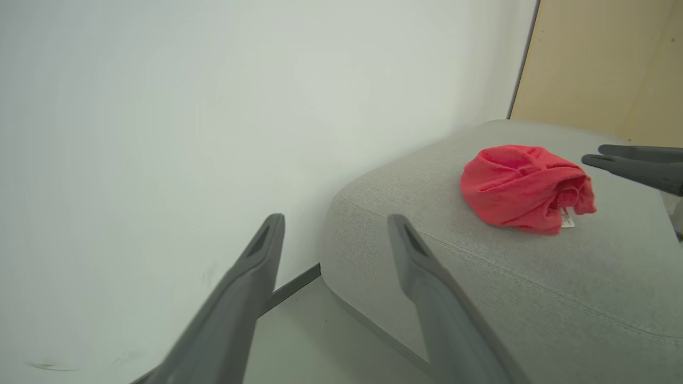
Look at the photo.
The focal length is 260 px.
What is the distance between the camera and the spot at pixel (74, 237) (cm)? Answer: about 32.4 centimetres
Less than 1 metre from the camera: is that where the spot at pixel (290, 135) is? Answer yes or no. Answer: yes
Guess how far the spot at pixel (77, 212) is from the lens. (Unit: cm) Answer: about 31.9 centimetres
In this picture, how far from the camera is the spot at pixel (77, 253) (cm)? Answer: about 33.1 centimetres
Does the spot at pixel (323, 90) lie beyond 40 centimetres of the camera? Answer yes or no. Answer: yes
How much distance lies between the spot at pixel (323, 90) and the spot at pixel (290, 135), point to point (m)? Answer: about 0.118 metres
